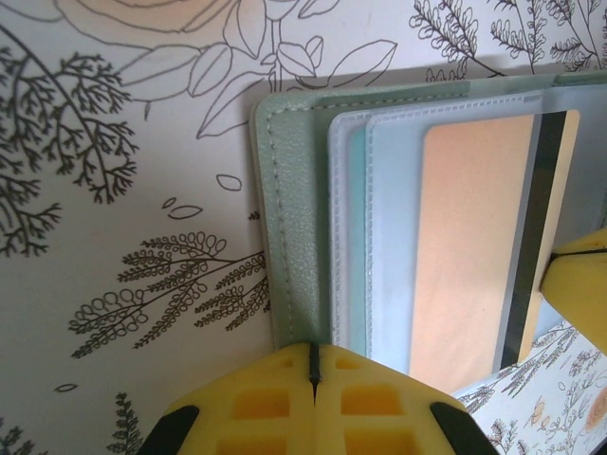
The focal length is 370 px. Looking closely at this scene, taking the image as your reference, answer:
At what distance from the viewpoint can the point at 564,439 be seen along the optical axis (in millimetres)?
238

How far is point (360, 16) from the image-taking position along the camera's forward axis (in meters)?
0.078

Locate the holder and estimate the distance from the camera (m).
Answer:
[289,218], 0.079 m

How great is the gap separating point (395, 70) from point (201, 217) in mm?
56

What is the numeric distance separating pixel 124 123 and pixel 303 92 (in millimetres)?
34

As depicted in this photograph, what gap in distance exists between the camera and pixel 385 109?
0.259 feet

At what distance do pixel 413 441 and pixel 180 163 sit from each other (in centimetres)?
6.1

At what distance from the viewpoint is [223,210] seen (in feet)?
0.244

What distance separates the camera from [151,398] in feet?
0.256

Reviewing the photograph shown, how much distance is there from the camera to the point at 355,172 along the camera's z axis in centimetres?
7.9

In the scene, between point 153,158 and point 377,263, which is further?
point 377,263

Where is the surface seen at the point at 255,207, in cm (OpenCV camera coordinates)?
(-1.1, -0.4, 7.7)

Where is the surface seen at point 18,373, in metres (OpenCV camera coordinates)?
(-0.050, 0.025, 0.064)

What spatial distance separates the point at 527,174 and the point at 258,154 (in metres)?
0.078

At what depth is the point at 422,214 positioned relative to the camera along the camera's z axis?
0.091 m

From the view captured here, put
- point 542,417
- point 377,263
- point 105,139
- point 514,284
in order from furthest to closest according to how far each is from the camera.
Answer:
1. point 542,417
2. point 514,284
3. point 377,263
4. point 105,139

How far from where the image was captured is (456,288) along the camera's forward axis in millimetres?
105
